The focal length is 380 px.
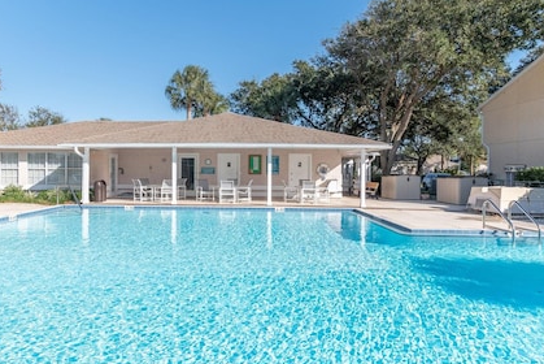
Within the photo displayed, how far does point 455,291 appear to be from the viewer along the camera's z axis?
670cm

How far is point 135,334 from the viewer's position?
4.46 m

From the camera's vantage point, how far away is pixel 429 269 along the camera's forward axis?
793 centimetres

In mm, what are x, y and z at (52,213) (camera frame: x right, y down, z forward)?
(-8429, 1238, 13770)

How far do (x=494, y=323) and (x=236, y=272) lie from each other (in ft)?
12.7

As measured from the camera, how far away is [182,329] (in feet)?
15.4

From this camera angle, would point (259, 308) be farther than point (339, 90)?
No

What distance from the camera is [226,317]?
5.12 m

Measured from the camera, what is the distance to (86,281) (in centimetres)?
621

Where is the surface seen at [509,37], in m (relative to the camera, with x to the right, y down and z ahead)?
(13.16, -8.21, 22.82)

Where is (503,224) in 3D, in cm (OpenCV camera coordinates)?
(670, 119, 1240)

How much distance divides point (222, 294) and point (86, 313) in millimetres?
1985

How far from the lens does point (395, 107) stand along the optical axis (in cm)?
2718

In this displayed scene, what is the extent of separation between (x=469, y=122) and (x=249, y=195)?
63.2ft

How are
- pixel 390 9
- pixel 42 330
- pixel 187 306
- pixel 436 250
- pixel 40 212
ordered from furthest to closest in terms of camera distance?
pixel 390 9, pixel 40 212, pixel 436 250, pixel 187 306, pixel 42 330

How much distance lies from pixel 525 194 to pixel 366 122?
1681cm

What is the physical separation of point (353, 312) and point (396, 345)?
95 centimetres

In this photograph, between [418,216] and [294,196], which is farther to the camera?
[294,196]

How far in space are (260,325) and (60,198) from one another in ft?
45.4

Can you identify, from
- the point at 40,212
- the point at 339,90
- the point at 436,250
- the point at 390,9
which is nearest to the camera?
the point at 436,250

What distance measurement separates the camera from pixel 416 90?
2353 centimetres

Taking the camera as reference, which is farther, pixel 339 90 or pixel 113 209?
pixel 339 90

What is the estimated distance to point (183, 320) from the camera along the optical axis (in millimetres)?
4955
